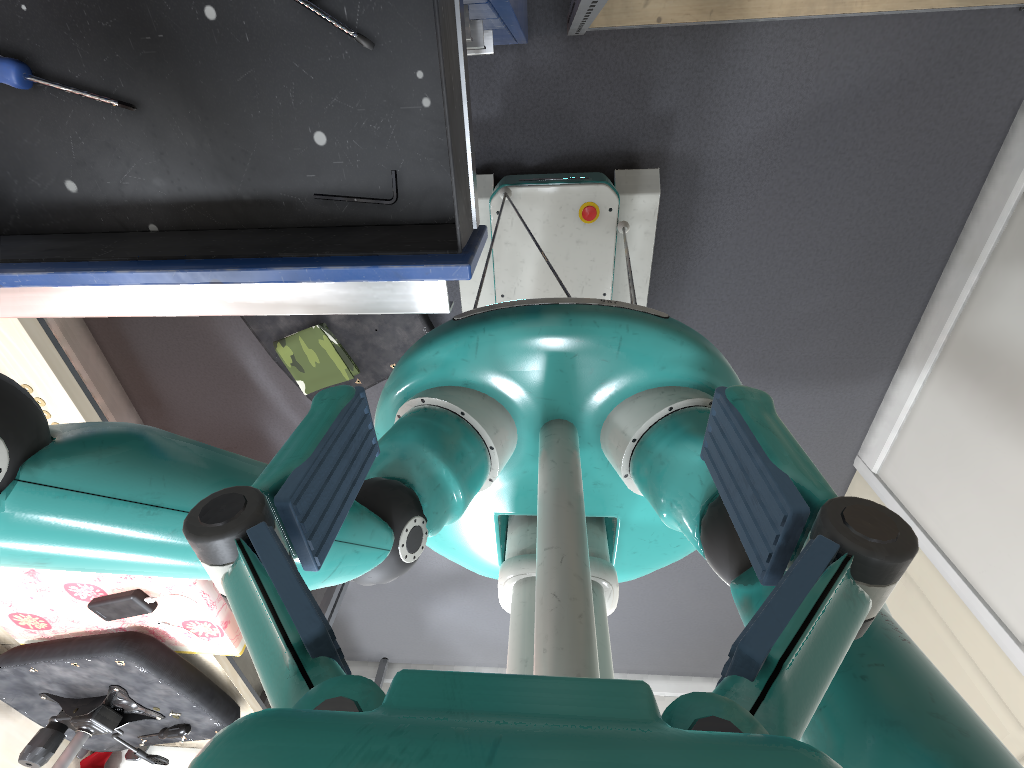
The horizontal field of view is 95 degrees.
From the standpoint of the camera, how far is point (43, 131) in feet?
1.660

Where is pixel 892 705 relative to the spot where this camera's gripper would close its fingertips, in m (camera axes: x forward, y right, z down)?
(0.094, 0.180, 0.148)

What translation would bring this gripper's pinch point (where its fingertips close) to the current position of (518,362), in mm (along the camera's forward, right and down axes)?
(432, 1, -36)

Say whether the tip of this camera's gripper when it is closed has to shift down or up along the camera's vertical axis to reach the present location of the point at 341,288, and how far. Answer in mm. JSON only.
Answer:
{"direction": "up", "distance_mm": 101}

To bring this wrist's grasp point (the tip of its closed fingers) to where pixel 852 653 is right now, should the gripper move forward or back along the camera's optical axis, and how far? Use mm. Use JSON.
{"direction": "forward", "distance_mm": 130}

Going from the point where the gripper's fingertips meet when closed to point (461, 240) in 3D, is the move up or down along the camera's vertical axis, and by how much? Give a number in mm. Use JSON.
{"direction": "up", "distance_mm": 146}

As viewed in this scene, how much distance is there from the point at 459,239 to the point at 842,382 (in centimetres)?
155.4

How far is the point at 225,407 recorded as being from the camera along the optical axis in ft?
5.670

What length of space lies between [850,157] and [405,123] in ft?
3.985

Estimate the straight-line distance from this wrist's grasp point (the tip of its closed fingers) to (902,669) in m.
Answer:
0.272

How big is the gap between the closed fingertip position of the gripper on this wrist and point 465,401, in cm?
43.8

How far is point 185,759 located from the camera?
1518mm

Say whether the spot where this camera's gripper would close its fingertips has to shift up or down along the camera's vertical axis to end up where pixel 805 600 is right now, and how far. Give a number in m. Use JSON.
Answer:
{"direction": "down", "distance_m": 0.024}

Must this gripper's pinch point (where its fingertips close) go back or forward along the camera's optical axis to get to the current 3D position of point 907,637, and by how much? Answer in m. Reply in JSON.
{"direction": "forward", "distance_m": 0.150}

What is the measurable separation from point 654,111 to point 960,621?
1.575 meters

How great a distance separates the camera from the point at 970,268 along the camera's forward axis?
3.990ft

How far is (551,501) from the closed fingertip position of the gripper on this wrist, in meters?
0.373

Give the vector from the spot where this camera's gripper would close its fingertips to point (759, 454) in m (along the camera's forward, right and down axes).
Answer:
(-0.034, 0.047, 0.005)

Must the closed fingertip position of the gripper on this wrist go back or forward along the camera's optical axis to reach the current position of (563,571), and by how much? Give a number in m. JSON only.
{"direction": "forward", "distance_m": 0.280}

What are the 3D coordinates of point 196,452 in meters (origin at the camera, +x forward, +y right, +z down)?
(0.301, -0.204, 0.044)
